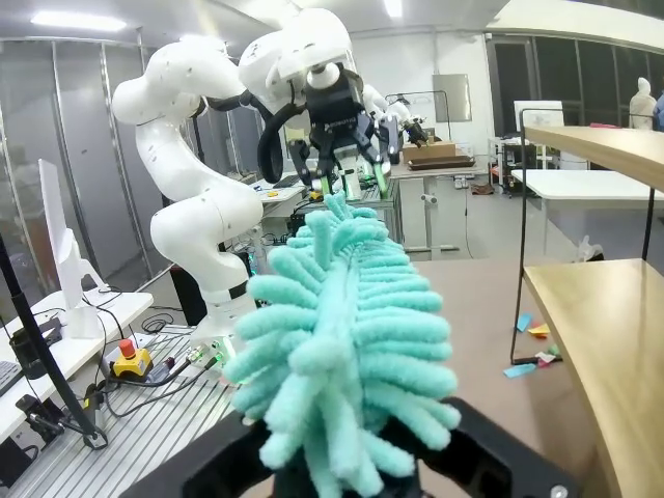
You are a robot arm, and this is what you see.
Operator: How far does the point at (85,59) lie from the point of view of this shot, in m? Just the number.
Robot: 2.60
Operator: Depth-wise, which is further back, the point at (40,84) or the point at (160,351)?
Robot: point at (40,84)
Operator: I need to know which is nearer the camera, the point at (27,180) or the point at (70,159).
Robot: point at (27,180)
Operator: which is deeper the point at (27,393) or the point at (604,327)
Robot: point at (27,393)
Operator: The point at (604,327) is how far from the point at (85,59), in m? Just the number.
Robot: 3.87
